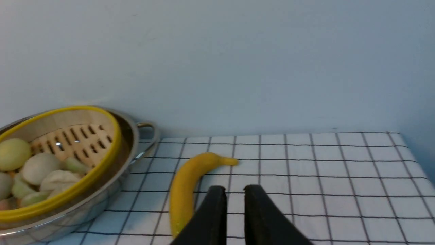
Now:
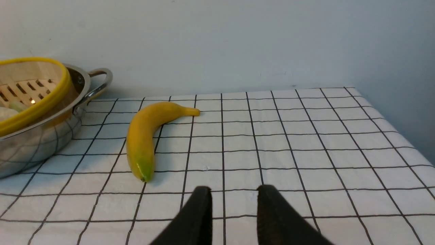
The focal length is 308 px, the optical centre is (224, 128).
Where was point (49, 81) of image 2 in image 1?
[100, 127]
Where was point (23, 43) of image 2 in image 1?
[75, 91]
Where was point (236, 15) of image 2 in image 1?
[276, 68]
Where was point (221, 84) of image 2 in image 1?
[258, 127]
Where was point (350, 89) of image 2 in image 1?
[394, 135]
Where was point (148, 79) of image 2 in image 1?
[188, 122]
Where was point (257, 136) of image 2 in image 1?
[293, 195]
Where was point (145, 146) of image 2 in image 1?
[187, 211]
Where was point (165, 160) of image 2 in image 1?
hidden
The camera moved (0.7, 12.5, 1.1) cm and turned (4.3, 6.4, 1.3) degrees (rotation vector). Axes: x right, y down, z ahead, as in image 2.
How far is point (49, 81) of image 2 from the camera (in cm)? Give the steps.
Same point in image 1: (100, 127)
Lens distortion: small
Without the rotation = (100, 127) rotated by (-4.3, -6.4, -1.3) degrees = (58, 154)
Parallax in y = 154 - 81 = 73 px
Pixels from centre = 154 - 128 = 26 px
Depth = (focal length * move down - pixels from centre * move ahead) / parallax = (308 * 12.5 - 26 * 1.1) / 73 = (3850 - 28.6) / 73 = 3821.4 / 73 = 52.3 cm
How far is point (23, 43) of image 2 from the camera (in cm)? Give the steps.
Same point in image 1: (75, 91)
Lens distortion: small
Without the rotation = (75, 91) rotated by (-4.3, -6.4, -1.3) degrees = (30, 117)
Parallax in y = 117 - 43 = 74 px
Pixels from centre = 117 - 128 = -11 px
Depth = (focal length * move down - pixels from centre * move ahead) / parallax = (308 * 12.5 - (-11) * 1.1) / 74 = (3850 - (-12.1)) / 74 = 3862.1 / 74 = 52.2 cm
